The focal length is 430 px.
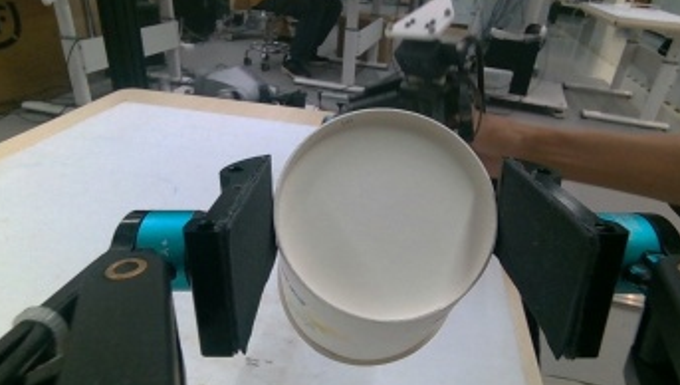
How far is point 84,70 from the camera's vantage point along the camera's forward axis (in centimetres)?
191.4

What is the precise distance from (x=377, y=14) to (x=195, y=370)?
3.198 m

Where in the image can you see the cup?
[377,193]

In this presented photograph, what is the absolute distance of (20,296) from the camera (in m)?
0.292

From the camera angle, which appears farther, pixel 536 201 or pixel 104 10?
pixel 104 10

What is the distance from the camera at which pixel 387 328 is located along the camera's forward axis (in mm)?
91

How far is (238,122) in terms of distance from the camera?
23.38 inches

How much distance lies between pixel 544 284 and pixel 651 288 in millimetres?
19

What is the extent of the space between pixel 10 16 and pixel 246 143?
2.111 meters

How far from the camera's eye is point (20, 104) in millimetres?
2101

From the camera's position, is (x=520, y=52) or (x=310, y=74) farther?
(x=310, y=74)

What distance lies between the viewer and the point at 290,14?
2.887 meters

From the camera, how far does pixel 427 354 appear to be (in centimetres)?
27.4

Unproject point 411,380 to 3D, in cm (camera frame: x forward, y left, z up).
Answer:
(25.7, -4.3, -11.2)

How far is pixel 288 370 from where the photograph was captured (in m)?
0.257

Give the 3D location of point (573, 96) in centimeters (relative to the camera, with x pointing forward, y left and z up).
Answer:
(337.7, -187.0, 76.9)

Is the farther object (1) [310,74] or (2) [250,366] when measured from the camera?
(1) [310,74]
